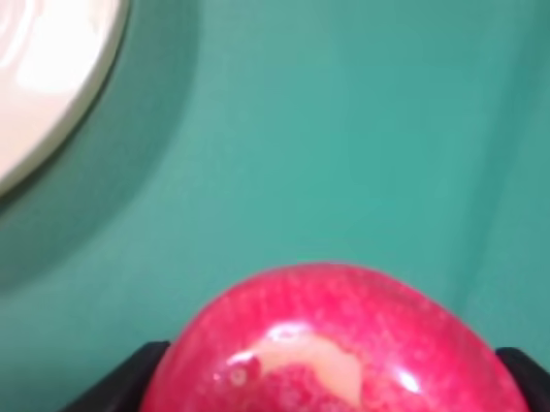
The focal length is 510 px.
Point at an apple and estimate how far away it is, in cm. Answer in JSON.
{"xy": [336, 388], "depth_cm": 7.9}
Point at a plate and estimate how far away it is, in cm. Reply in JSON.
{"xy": [42, 77], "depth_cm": 16.3}
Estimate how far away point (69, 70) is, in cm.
16.3
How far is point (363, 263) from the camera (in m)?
0.159
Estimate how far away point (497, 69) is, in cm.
16.7
